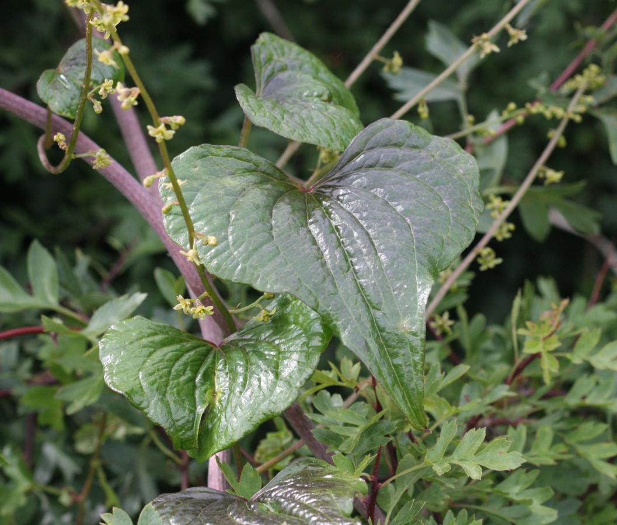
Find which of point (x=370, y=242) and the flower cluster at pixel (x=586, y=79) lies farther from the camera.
flower cluster at pixel (x=586, y=79)

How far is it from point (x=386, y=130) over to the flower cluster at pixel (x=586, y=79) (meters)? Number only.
0.121

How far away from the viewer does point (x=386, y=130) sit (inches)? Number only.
10.1

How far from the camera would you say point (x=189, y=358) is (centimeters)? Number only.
24.3

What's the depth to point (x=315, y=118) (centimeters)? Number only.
26.0

